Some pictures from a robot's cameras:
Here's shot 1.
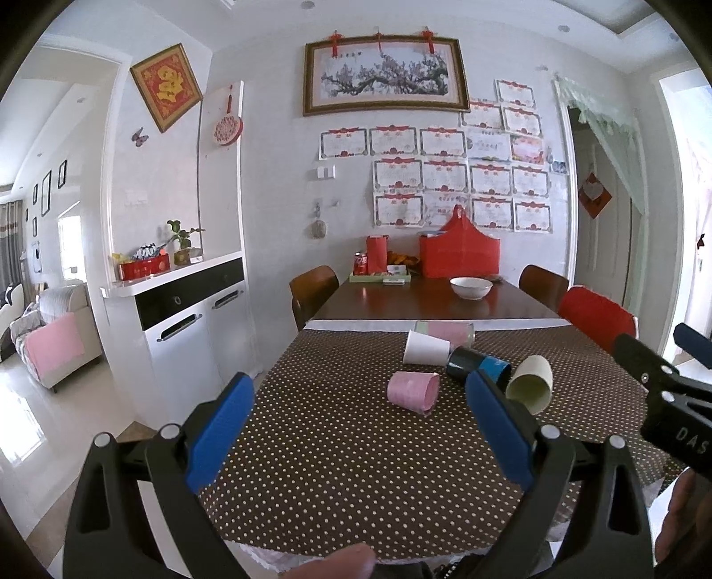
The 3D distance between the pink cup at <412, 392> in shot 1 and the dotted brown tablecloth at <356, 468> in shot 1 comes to 6 inches.
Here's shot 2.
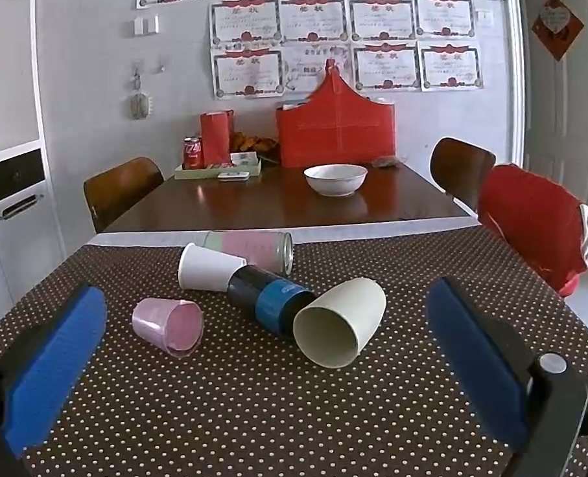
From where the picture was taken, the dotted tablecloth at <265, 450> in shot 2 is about 13 inches away.
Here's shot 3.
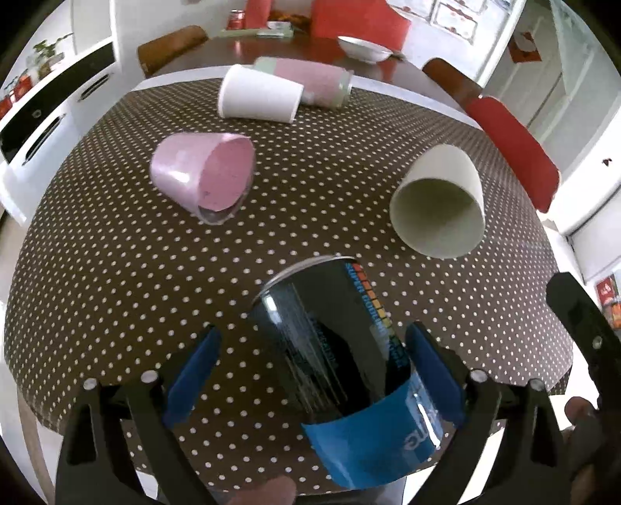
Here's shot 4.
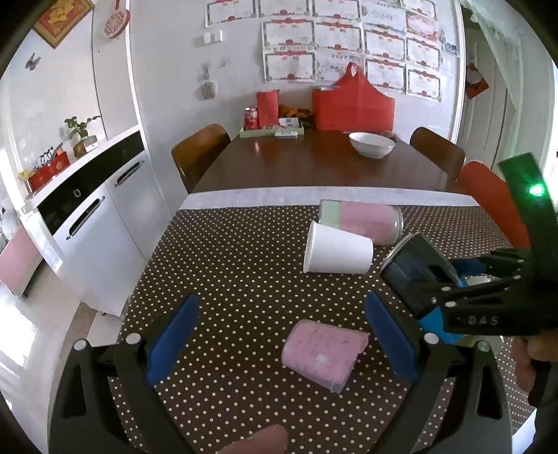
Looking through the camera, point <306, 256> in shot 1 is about 64 inches away.
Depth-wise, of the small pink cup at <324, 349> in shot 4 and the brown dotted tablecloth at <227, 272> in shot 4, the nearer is the small pink cup.
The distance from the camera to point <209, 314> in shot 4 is 10 inches.
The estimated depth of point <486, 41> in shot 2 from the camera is 55 inches.
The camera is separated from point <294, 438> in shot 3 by 5 inches.
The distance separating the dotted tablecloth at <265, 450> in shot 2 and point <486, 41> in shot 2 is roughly 67 inches.
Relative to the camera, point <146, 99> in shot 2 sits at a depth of 58 inches.
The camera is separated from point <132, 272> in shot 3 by 6 inches.
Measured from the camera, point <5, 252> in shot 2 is 51 inches away.
